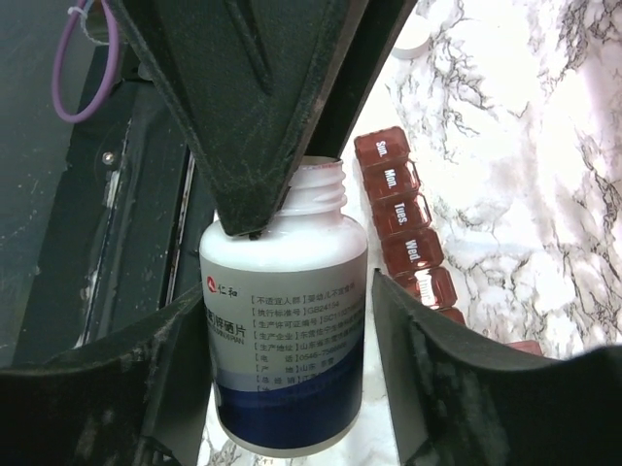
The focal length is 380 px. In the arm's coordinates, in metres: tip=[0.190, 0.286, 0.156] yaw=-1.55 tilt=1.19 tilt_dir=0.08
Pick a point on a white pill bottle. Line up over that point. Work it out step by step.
White pill bottle: pixel (287, 330)
Where the gripper would land: (298, 285)
Error right in the image ≈ 0.005 m (measured in the arm's xy plane; from this camera angle, the point appears left of the landing spot)
Error up in the image ≈ -0.020 m
Image right, in the arm's axes = (cos(yaw), sin(yaw)) = (cos(-1.55), sin(-1.55)) = (0.021, -1.000)
Image up, in the arm's axes = (-sin(yaw), cos(yaw)) = (1.000, 0.021)
Move = error right · image right + error up · image up = 0.005 · (0.021, -1.000) + (-0.020) · (1.000, 0.021) = (-0.020, -0.005) m
Target = tip + move = (0.190, 0.286) + (-0.020, -0.005) = (0.170, 0.281) m
Distance to move = √((-0.020)² + (-0.005)²) = 0.021 m
Already lined up (within 0.02 m)? 0.021 ≥ 0.02, so no
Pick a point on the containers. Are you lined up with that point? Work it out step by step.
Containers: pixel (403, 218)
Where the gripper would land: (298, 285)
Error right in the image ≈ 0.055 m
Error up in the image ≈ 0.069 m
Image right, in the arm's axes = (cos(yaw), sin(yaw)) = (cos(-1.55), sin(-1.55)) = (0.021, -1.000)
Image up, in the arm's axes = (-sin(yaw), cos(yaw)) = (1.000, 0.021)
Move = error right · image right + error up · image up = 0.055 · (0.021, -1.000) + 0.069 · (1.000, 0.021) = (0.070, -0.054) m
Target = tip + move = (0.190, 0.286) + (0.070, -0.054) = (0.260, 0.232) m
Distance to move = √(0.070² + (-0.054)²) = 0.088 m
Lined up (within 0.02 m)? 0.088 ≥ 0.02, so no
